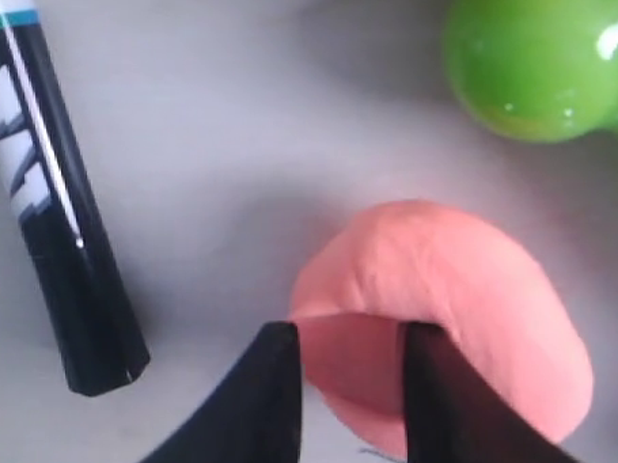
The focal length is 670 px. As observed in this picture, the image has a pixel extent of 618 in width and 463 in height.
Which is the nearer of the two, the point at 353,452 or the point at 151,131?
the point at 151,131

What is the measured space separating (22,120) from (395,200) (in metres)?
0.072

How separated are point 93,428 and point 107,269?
0.049 m

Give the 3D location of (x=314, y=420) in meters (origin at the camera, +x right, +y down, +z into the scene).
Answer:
(0.001, 0.043, 0.159)

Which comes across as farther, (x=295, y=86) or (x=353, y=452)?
(x=353, y=452)

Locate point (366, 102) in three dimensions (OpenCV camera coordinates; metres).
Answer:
(0.011, -0.025, 0.128)

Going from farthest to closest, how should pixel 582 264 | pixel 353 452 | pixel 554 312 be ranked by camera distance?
pixel 353 452
pixel 582 264
pixel 554 312

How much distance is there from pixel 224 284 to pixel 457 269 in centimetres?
5.8

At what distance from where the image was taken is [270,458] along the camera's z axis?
0.292 ft

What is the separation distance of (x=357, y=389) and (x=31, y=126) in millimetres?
77

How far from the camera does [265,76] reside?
12.9cm

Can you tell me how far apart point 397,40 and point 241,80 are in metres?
0.031

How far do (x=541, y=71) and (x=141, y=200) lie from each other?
8.6 centimetres

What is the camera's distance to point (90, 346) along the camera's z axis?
0.143m

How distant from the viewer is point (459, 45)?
10.2 cm

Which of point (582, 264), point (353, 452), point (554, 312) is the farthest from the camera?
point (353, 452)

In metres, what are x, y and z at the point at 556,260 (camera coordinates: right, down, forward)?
(0.050, 0.006, 0.134)

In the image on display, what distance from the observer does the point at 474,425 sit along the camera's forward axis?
0.083 m

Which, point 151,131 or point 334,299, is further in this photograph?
point 151,131

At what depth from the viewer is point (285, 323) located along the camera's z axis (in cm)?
11.6

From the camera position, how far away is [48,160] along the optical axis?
13.0 cm

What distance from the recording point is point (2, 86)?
12.4 cm

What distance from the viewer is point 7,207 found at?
0.489ft
